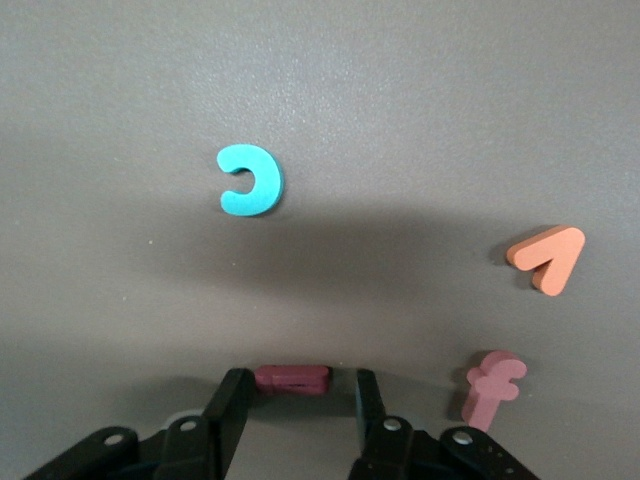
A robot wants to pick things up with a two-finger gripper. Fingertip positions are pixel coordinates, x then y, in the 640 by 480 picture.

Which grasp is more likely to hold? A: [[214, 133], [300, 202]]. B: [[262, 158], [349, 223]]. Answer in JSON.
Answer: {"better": "A", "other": "finger_hits_object"}

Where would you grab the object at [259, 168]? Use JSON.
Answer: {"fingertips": [[192, 181], [315, 180]]}

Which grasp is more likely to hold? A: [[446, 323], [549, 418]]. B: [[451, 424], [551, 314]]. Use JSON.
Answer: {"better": "A", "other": "slips"}

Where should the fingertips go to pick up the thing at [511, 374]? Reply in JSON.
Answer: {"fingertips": [[448, 357], [521, 411]]}

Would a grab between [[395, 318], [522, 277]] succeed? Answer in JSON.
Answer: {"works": false, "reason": "slips"}

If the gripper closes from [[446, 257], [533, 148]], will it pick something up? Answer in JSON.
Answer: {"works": false, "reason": "misses"}

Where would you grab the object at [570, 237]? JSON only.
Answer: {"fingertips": [[483, 196], [594, 320]]}

